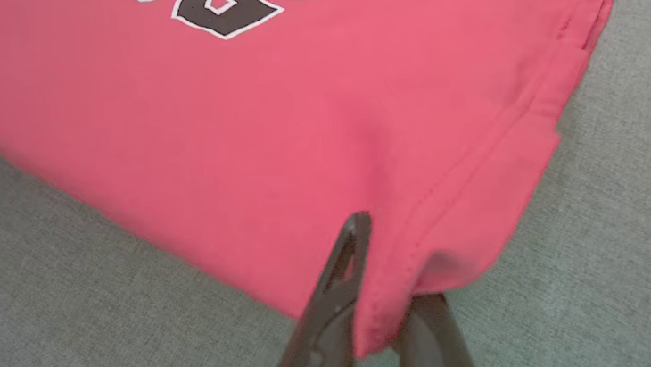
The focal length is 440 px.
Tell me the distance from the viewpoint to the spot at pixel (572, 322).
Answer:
Estimated at 161 millimeters.
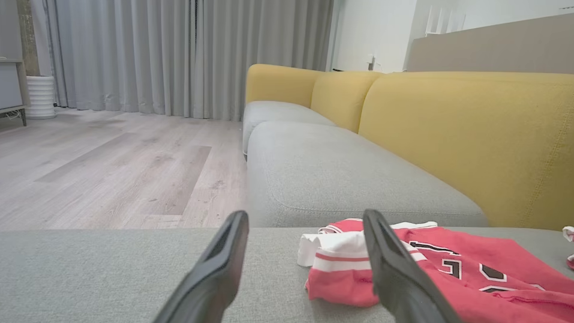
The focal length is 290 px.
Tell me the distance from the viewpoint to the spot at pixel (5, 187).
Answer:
Estimated at 1302 millimeters.
